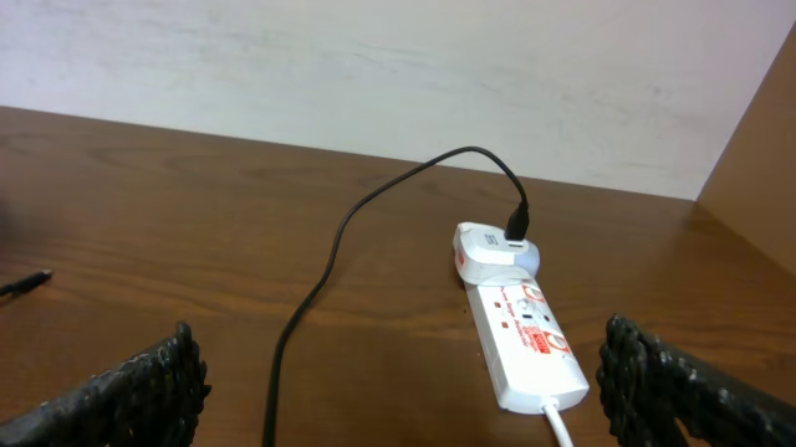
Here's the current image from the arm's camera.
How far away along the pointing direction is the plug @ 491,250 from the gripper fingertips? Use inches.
It's 9.1 inches.
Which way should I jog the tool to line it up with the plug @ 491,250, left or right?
For the plug @ 491,250, it's right.
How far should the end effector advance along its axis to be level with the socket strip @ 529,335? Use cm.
17.1 centimeters from the fingertips.
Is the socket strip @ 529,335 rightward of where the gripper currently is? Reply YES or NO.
YES.
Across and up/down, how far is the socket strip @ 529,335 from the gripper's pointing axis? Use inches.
The gripper should go 4.0 inches right and 5.3 inches down.
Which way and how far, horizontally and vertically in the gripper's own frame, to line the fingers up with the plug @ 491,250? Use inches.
The in-plane displacement from the gripper axis to the plug @ 491,250 amounts to 3.2 inches right and 3.7 inches down.
